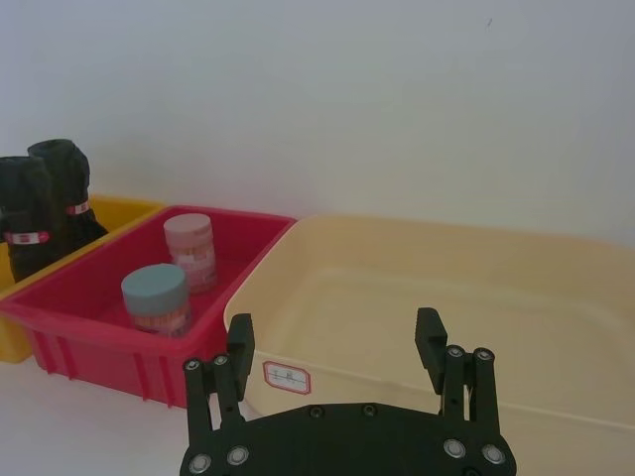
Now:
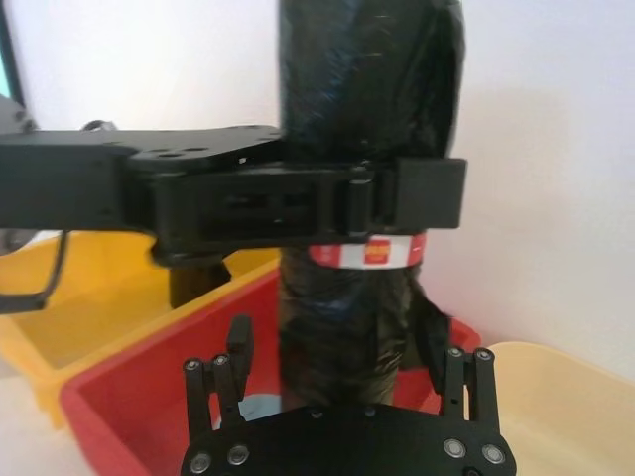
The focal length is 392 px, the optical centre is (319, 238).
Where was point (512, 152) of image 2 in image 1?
[280, 94]
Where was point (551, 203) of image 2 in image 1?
[310, 120]
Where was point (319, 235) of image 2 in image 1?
moved
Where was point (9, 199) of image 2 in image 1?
out of view
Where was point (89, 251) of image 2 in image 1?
out of view
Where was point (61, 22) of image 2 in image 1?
out of view
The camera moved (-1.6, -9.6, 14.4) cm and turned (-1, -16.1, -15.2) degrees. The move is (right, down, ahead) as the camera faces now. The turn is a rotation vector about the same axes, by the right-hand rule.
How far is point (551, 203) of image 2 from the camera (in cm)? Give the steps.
Same point in image 1: (310, 120)
Lens distortion: small
Without the rotation = (310, 120) rotated by (1, 16.1, 15.2) degrees = (456, 124)
Disparity in x = 456 - 551 = -95 px
Pixels from centre = 456 - 319 = 137 px
Depth = (focal length * move right - pixels from centre * move ahead) / disparity = (392 * (-1.6) - 137 * 14.4) / (-95) = (-627.2 - 1972.8) / (-95) = -2600 / (-95) = 27.4 cm
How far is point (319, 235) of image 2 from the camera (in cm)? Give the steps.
Same point in image 1: it moved, so can't triangulate
Estimated depth ≈ 9.0 cm
